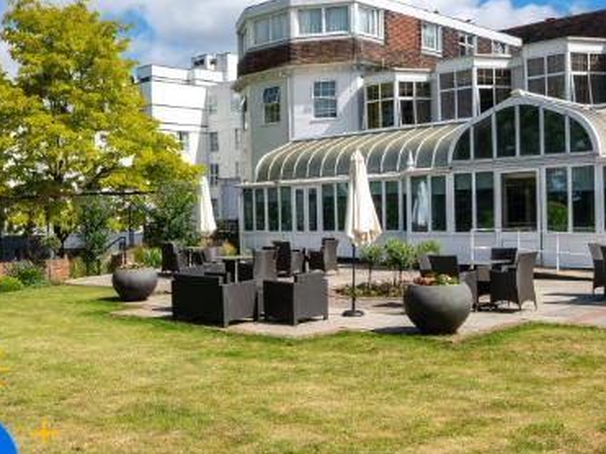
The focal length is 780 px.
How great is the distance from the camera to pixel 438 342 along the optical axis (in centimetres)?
1154

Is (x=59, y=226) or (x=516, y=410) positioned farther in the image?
(x=59, y=226)

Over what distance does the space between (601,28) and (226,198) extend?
2007 cm

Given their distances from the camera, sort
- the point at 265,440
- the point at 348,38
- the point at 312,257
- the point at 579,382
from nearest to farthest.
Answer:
the point at 265,440, the point at 579,382, the point at 312,257, the point at 348,38

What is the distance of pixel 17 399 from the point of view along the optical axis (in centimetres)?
883

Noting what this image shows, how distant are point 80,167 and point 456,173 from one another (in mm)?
12613

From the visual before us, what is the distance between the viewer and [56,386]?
9.40 m

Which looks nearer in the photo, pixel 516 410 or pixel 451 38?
pixel 516 410

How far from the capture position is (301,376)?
964 cm

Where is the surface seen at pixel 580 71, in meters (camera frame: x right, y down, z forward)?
(10.19, -5.74, 28.84)

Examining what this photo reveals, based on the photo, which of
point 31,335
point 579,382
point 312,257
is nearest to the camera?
point 579,382

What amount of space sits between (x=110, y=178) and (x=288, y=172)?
22.3 feet

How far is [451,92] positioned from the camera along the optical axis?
32239mm

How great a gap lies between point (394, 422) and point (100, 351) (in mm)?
5680

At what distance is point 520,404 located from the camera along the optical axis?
26.4 ft

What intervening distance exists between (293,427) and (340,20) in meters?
28.4

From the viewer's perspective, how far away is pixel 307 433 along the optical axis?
7.16 m

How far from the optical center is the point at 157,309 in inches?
649

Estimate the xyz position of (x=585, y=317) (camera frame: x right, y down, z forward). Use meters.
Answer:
(4.80, 1.54, 13.42)

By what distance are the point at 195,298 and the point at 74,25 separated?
1557cm

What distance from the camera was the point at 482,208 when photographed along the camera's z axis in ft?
75.9

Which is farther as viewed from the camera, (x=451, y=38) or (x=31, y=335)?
(x=451, y=38)

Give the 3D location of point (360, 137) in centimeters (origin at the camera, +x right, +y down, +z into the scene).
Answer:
(210, -330, 2900)
